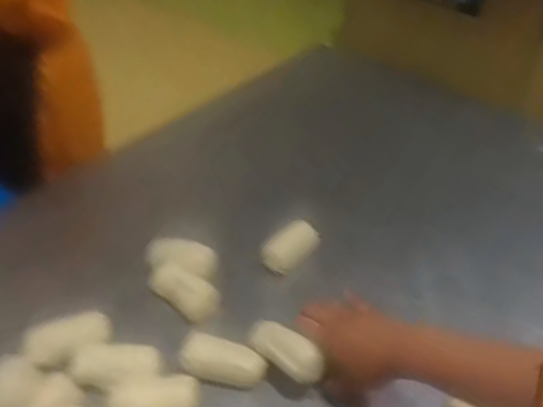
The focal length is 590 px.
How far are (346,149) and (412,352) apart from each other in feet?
1.661

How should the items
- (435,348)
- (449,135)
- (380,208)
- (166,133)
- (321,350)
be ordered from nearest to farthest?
(435,348), (321,350), (449,135), (380,208), (166,133)

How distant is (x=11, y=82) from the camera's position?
1136 millimetres

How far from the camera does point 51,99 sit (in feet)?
3.822

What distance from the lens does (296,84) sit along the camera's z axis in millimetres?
985

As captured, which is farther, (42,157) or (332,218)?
(42,157)

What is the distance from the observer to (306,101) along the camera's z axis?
0.985 metres

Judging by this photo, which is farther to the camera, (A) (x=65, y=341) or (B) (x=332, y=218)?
(B) (x=332, y=218)

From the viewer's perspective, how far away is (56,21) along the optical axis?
45.51 inches

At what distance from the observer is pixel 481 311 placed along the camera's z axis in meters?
0.704

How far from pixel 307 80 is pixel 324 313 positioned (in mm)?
489

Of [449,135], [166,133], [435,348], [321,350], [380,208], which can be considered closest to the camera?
[435,348]

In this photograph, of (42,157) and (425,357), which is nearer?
(425,357)

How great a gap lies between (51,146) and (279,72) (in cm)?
49.5

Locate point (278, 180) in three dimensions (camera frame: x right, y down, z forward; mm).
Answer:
(13, -40, 1040)

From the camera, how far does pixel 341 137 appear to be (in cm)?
96.3

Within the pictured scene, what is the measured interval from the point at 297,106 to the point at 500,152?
0.341 metres

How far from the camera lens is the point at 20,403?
55.1 centimetres

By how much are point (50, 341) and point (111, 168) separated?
2.004 feet

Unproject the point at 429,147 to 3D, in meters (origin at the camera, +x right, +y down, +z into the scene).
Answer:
(0.238, -0.085, 0.878)

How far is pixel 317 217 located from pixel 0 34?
663 millimetres

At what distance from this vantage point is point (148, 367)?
0.601m

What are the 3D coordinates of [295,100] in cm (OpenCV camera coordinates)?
(4.1, -17.4, 99.3)
